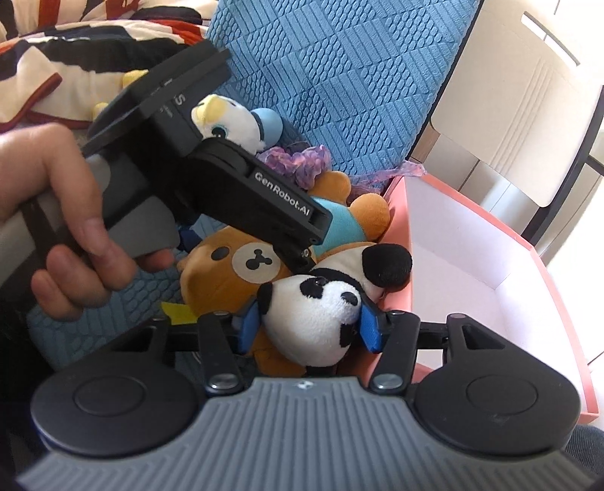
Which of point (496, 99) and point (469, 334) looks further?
point (496, 99)

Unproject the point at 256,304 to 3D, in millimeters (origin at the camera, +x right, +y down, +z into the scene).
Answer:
(-22, 31, 118)

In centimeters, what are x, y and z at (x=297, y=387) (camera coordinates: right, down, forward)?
(-0.2, 3.4, 5.4)

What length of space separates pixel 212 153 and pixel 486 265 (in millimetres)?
481

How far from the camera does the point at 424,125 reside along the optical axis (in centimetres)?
36.7

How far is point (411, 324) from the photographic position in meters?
0.09

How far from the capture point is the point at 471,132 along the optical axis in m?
0.36

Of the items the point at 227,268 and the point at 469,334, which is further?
the point at 227,268

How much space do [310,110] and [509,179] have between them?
35.7 cm

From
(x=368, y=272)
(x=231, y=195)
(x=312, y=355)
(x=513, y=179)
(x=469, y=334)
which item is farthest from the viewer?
(x=513, y=179)

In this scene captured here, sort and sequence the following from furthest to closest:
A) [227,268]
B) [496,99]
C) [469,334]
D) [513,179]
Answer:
[513,179]
[496,99]
[227,268]
[469,334]

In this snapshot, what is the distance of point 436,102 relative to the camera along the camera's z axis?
348 millimetres

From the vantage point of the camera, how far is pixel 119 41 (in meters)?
0.27

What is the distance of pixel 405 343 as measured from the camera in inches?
2.83

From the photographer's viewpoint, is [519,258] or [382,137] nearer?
[382,137]

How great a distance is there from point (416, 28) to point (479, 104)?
163mm

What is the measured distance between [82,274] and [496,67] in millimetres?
530

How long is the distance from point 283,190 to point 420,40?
0.965ft

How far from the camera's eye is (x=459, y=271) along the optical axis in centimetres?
43.2

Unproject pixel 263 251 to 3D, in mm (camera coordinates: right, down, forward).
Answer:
(-30, 12, 196)

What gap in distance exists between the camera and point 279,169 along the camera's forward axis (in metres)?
0.27

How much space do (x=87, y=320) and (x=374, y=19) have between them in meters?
0.46

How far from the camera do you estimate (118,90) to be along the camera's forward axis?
28.2 cm
